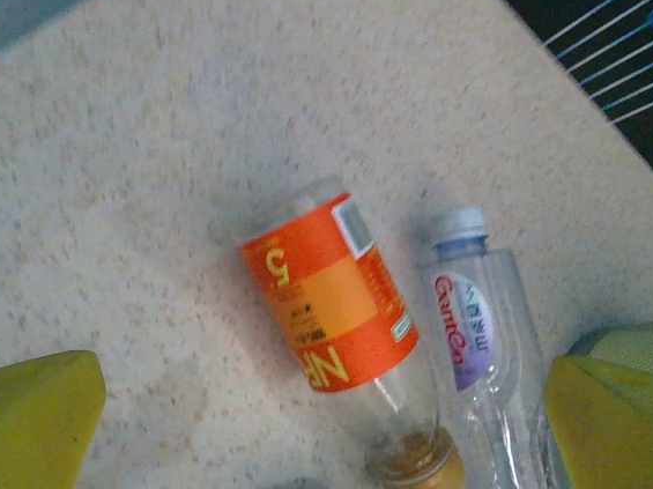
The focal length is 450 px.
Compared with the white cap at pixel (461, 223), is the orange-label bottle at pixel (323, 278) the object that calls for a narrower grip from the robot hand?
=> No
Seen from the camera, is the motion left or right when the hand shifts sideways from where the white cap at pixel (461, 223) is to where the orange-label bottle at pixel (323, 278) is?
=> Left
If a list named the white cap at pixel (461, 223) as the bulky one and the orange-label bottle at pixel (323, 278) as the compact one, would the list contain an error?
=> Yes
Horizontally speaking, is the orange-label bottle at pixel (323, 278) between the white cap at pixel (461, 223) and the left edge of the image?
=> Yes
